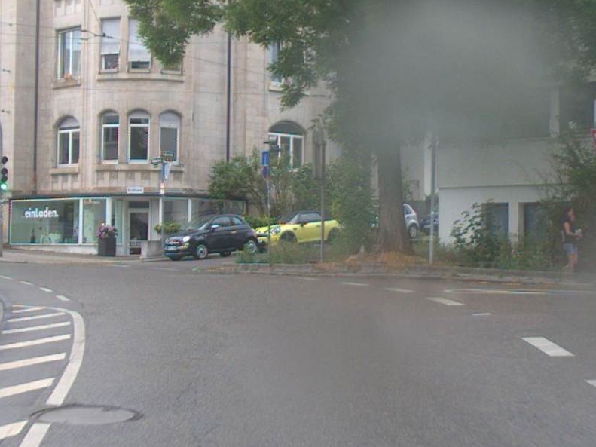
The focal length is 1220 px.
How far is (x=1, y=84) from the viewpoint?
5399 cm

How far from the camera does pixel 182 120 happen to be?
5042 cm

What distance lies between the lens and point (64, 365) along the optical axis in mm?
11322

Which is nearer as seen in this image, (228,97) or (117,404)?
(117,404)

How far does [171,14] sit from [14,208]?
2268 centimetres

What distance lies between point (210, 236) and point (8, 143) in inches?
586

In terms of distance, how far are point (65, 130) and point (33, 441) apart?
1823 inches

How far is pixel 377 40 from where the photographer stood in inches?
1073

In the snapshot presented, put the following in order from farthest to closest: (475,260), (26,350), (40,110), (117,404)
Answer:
1. (40,110)
2. (475,260)
3. (26,350)
4. (117,404)

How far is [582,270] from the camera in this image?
25613 mm

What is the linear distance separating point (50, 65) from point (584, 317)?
137 feet

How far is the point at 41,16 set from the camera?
53.9m

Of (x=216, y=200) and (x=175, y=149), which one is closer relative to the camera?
(x=216, y=200)

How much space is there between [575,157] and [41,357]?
65.4 feet

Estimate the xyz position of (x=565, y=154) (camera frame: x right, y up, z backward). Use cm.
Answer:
(759, 186, -3434)

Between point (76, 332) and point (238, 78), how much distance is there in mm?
38690

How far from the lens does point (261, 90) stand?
52.3 meters

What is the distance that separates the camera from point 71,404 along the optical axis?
9.16 m

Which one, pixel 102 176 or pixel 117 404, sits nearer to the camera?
pixel 117 404

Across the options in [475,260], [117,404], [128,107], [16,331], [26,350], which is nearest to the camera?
[117,404]

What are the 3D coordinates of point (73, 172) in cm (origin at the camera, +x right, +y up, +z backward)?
(-956, 210, -5204)

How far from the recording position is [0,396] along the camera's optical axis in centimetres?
943

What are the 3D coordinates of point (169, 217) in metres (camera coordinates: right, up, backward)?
(-5.89, 0.28, -55.66)
